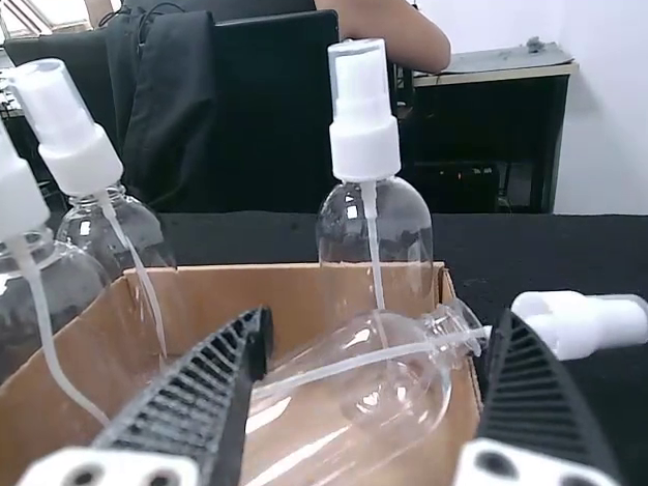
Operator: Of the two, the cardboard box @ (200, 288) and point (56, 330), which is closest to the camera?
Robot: point (56, 330)
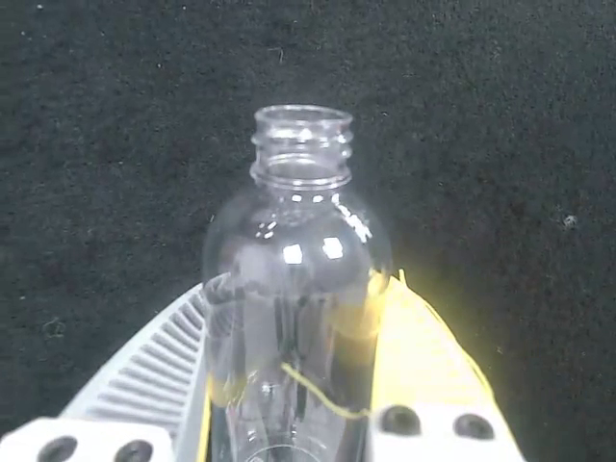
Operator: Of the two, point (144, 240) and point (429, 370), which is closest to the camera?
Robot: point (429, 370)
